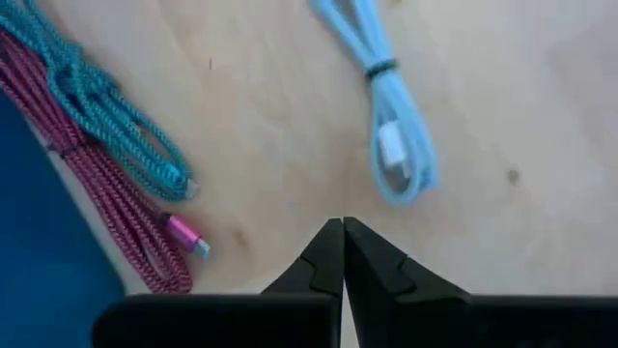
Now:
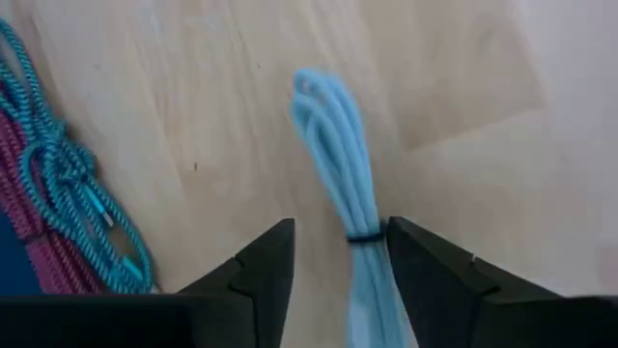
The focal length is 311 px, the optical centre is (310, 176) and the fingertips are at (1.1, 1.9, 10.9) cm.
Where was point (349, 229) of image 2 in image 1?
[367, 62]
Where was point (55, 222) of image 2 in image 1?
[91, 127]
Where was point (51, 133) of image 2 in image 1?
[71, 56]
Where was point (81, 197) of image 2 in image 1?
[109, 106]
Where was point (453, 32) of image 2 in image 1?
out of view
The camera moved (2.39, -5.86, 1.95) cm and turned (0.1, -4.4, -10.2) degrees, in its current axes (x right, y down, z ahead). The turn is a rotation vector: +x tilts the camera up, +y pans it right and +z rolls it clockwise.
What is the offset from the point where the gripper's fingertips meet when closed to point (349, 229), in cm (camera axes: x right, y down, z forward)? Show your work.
Match in image 1: (367, 62)
Lens distortion: small
With the camera's turn undone = (367, 62) rotated by (-0.1, 4.4, 10.2) degrees = (412, 75)
Disparity in y = 75 − 229 = -154 px
Pixels from centre = 75 − 176 = -101 px
Depth = (focal length × move down − pixels from centre × move ahead) / disparity = (311 × (-5.86) − (-101) × 1.95) / (-154) = (-1822.46 − (-196.95)) / (-154) = -1625.51 / (-154) = 10.6 cm
Right of the camera = (x − centre x) × depth / focal length = (349 − 310) × 10.6 / 311 = 1.3 cm
Down from the camera = (y − centre y) × depth / focal length = (229 − 176) × 10.6 / 311 = 1.8 cm
Offset = (right, down, depth) − fingertips = (1.3, 1.8, 10.6) − (1.1, 1.9, 10.9) = (0.2, -0.1, -0.3) cm
Is that point where the fingertips would close? yes
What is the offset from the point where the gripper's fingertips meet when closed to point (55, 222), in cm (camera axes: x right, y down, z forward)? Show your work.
Match in image 1: (91, 127)
Lens distortion: small
With the camera's turn undone = (91, 127) rotated by (-0.1, 4.4, 10.2) degrees = (136, 96)
Disparity in y = 96 − 222 = -126 px
Pixels from centre = 96 − 176 = -80 px
Depth = (focal length × move down − pixels from centre × move ahead) / disparity = (311 × (-5.86) − (-80) × 1.95) / (-126) = (-1822.46 − (-156)) / (-126) = -1666.46 / (-126) = 13.2 cm
Right of the camera ≈ -11.0 cm
Down from the camera ≈ 2.0 cm
Offset = (right, down, depth) − fingertips = (-11.0, 2.0, 13.2) − (1.1, 1.9, 10.9) = (-12.1, 0.1, 2.3) cm
Is that point where the fingertips would close? no
